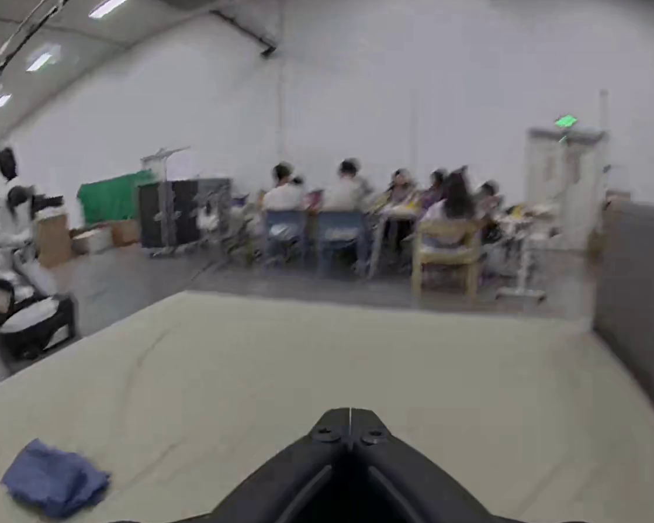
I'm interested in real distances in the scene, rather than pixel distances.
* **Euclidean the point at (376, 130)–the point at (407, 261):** 2.78 m
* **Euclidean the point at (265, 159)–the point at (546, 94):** 5.58 m
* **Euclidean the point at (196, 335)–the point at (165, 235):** 4.61 m
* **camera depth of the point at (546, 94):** 4.62 m
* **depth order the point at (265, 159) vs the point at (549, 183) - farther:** the point at (265, 159)
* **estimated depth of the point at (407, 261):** 4.44 m
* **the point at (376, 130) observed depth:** 5.79 m
